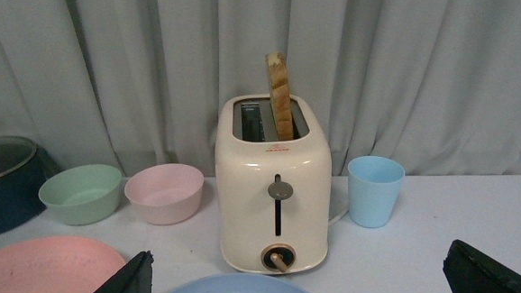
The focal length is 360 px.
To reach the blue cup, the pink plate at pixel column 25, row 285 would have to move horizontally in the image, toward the right.
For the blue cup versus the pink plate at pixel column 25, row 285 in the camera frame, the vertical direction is up.
